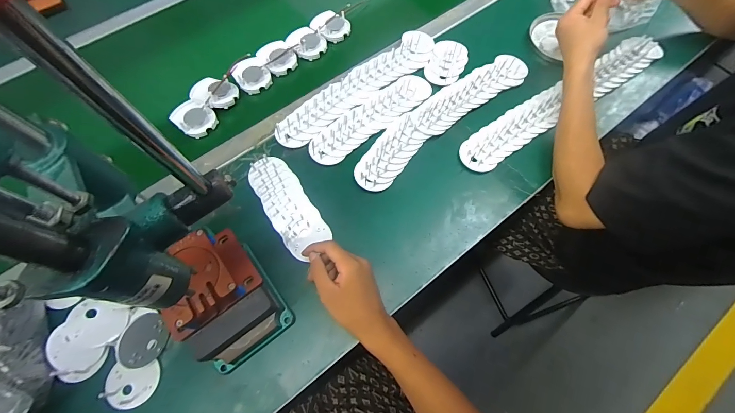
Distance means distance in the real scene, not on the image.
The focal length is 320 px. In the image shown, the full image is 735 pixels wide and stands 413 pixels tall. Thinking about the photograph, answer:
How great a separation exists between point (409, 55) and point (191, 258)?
1.626 feet

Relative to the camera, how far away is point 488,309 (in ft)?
3.589

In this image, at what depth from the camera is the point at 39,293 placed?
182 mm

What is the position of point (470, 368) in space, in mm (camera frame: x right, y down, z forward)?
(346, 544, 1082)

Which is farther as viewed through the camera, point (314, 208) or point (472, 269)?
point (472, 269)

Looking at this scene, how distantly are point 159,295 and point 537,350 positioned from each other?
1198mm

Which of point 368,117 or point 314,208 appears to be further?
point 368,117

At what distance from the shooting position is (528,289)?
3.754 ft

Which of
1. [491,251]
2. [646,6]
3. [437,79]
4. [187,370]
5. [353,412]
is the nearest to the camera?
[187,370]

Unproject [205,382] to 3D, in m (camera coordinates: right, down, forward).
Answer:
(-0.210, 0.229, 0.420)

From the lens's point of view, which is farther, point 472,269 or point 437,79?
point 472,269

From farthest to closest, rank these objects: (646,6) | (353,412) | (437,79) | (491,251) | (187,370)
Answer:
1. (491,251)
2. (646,6)
3. (437,79)
4. (353,412)
5. (187,370)

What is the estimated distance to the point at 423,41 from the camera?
1.999 ft

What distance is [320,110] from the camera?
555 millimetres

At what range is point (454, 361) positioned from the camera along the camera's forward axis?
1.089m

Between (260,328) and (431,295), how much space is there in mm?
792

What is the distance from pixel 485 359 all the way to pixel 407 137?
2.943 feet

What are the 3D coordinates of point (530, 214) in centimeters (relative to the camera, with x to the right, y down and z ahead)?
(35.7, 1.8, 70.9)

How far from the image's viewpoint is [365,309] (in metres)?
0.391

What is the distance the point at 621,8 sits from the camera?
2.140 ft

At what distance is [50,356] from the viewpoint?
390 millimetres

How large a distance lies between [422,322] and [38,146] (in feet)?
3.461

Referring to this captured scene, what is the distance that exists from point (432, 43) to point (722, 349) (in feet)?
4.801
